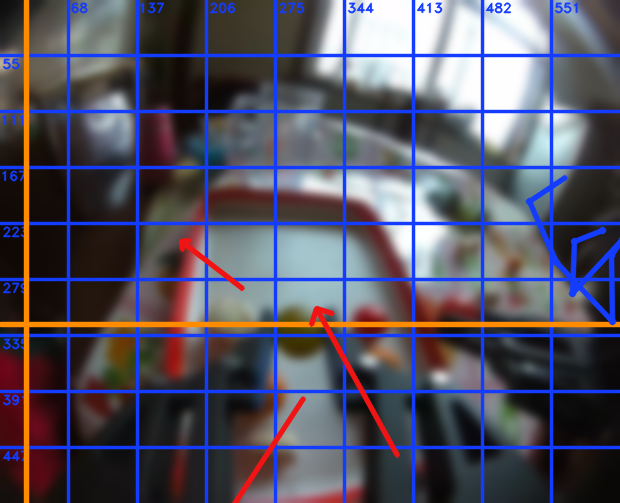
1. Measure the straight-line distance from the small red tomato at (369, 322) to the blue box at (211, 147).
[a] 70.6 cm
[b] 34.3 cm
b
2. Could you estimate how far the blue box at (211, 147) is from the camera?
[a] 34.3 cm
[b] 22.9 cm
a
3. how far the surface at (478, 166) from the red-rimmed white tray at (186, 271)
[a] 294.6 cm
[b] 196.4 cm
b
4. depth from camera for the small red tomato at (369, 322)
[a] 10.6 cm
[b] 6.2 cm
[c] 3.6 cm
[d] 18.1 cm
d
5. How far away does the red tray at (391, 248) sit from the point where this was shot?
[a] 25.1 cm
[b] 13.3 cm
a
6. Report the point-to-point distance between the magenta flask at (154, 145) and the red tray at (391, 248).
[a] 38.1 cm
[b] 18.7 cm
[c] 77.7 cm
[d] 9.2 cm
a
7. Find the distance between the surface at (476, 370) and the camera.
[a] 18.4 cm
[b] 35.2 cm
a
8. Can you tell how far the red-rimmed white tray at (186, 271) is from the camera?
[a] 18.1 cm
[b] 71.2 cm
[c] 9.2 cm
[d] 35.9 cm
a
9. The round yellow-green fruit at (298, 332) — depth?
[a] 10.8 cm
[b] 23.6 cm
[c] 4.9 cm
a
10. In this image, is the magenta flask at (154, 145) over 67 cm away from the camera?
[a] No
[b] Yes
a
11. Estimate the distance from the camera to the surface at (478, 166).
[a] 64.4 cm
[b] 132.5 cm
b
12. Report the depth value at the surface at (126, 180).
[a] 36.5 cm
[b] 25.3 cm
a
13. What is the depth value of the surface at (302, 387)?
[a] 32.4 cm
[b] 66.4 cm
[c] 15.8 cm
c
